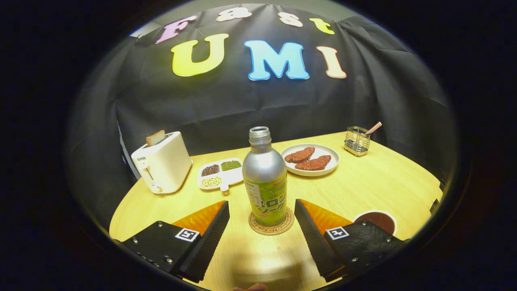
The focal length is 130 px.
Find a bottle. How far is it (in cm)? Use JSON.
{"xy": [264, 169], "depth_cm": 14.3}
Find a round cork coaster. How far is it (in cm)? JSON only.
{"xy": [275, 229], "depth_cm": 19.6}
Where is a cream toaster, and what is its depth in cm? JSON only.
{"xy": [162, 161], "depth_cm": 26.4}
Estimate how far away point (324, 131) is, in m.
0.74
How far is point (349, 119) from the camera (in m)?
0.73
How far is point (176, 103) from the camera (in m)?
0.49
